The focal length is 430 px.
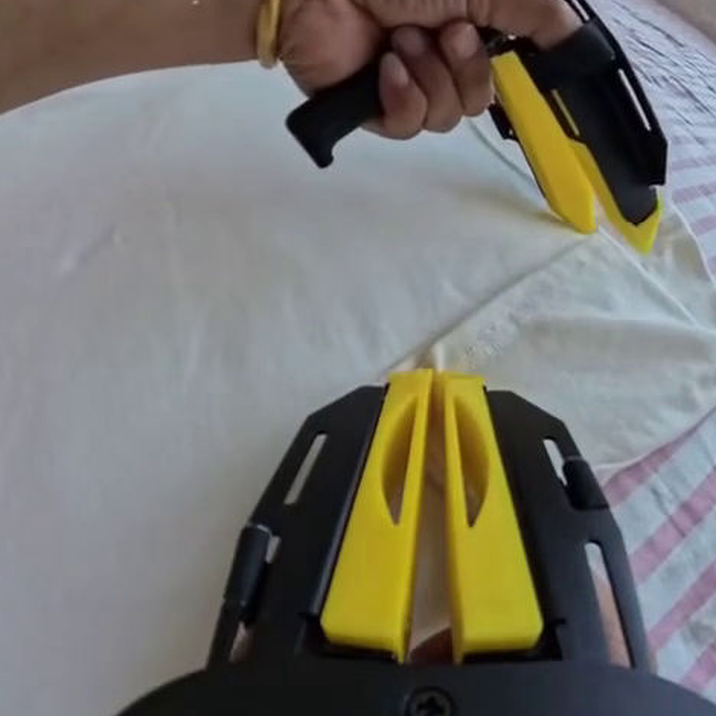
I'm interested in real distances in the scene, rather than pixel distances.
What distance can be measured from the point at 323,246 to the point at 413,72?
0.113m

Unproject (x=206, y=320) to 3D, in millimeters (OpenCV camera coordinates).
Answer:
(-82, -20, 225)

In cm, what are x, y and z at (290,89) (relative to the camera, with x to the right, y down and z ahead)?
(-6.8, -23.9, 34.6)

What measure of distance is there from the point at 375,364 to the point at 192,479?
0.343ft

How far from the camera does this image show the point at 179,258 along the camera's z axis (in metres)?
0.244

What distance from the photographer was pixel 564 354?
22.8cm

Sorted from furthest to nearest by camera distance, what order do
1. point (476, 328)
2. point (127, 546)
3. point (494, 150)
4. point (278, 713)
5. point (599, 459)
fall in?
point (494, 150) > point (476, 328) > point (599, 459) > point (127, 546) > point (278, 713)

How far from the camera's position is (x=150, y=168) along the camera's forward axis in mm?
283

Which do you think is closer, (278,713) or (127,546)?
(278,713)

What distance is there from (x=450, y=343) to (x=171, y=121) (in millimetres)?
294

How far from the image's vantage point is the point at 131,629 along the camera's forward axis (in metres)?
0.151

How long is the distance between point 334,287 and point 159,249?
11.2 cm

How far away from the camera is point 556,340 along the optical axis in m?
0.232

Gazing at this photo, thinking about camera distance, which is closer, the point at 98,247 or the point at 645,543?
the point at 645,543

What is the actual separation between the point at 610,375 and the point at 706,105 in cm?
71.2

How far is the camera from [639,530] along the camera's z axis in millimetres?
182

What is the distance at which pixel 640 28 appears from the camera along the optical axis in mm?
728

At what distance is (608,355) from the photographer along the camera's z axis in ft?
0.755

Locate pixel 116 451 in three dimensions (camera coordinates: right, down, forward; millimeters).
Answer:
(-117, 43, 189)

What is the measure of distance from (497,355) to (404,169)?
16.3 centimetres

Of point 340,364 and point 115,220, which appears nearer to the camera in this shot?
point 340,364

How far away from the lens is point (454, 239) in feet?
0.880

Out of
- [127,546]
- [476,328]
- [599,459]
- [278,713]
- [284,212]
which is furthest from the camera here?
[284,212]
